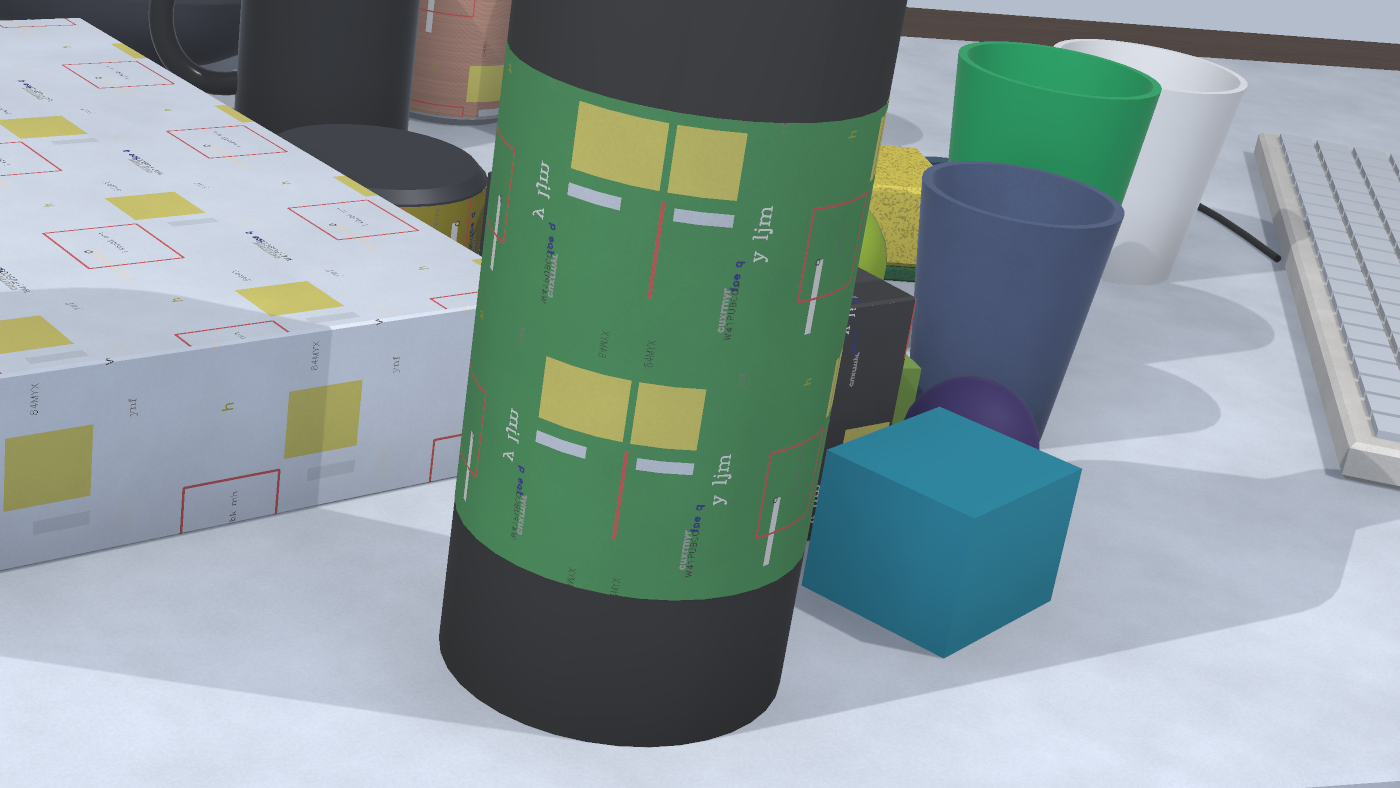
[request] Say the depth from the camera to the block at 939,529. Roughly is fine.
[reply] around 56 centimetres
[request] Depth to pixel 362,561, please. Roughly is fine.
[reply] around 57 centimetres
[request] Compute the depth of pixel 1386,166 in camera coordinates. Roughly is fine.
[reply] around 108 centimetres
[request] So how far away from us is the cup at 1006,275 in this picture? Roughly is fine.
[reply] around 67 centimetres
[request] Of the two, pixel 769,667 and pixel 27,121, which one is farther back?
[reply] pixel 27,121
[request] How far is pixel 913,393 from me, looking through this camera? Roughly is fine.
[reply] around 68 centimetres
